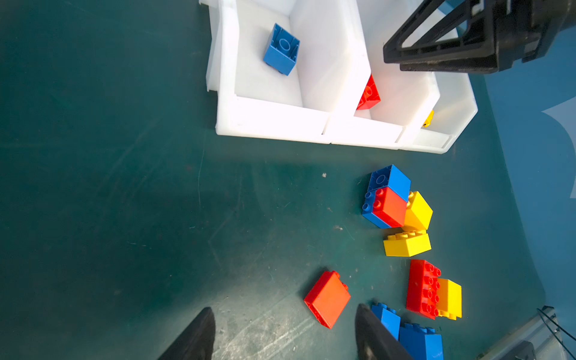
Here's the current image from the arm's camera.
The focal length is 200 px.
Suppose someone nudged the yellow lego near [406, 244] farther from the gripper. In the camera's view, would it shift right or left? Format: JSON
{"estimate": "right"}
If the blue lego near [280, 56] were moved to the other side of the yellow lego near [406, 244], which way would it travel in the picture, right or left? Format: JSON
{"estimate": "right"}
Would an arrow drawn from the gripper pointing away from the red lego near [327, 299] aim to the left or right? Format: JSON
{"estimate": "left"}
